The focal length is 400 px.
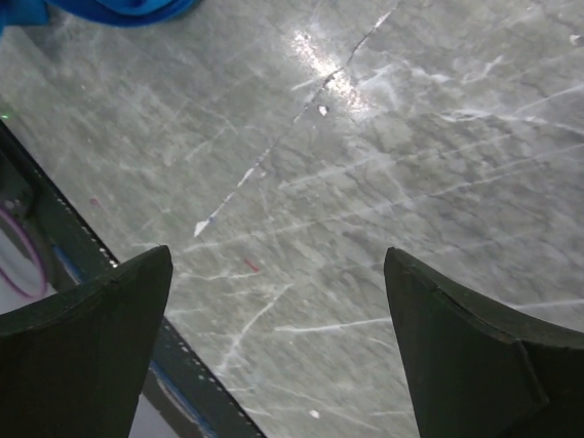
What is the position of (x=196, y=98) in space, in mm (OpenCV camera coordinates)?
(-65, -82, 271)

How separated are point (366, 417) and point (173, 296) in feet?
0.624

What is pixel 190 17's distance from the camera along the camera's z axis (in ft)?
0.820

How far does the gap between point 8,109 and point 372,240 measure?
1.203 ft

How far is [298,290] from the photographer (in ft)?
0.959

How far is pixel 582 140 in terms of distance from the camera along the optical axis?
180mm

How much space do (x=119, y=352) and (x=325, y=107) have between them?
0.564ft

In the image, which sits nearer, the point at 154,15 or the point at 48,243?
the point at 154,15

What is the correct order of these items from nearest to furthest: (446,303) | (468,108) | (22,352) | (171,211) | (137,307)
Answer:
(22,352) → (446,303) → (137,307) → (468,108) → (171,211)

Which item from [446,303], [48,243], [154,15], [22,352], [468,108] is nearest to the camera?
[22,352]

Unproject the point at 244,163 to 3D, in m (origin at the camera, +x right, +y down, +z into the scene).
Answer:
(-0.032, -0.038, 0.273)

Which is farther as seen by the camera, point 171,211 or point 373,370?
point 171,211

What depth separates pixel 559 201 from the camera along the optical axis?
0.636ft

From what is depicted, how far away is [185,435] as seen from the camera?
17.19 inches

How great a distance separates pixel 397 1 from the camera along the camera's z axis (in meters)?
0.193

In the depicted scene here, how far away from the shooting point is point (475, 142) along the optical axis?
0.201m

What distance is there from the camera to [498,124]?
19.4cm

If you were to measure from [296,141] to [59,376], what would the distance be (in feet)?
0.631

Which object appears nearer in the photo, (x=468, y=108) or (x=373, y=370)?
(x=468, y=108)

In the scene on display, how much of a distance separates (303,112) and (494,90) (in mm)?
102

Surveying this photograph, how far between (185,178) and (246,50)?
10.9 cm

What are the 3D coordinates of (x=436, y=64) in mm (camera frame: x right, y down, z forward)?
(71, -76, 196)

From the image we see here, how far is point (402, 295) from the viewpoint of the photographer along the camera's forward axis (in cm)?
12.6
